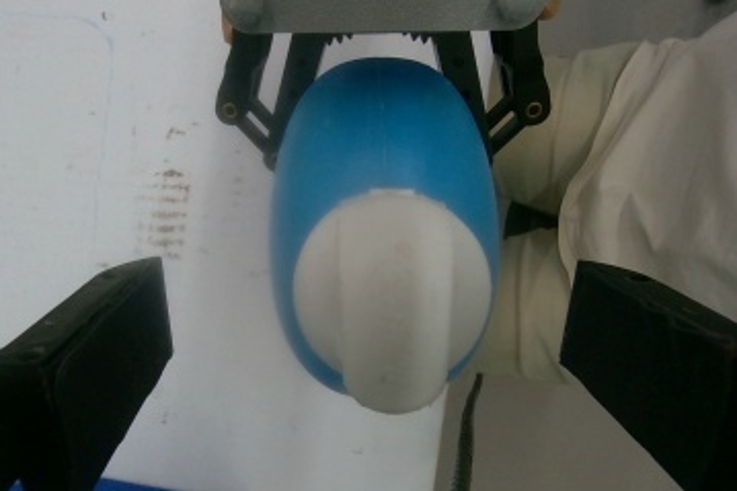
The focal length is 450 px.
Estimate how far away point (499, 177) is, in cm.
50.5
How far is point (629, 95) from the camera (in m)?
0.42
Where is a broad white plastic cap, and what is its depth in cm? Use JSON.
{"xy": [395, 280], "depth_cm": 6.8}
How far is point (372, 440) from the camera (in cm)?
35.6
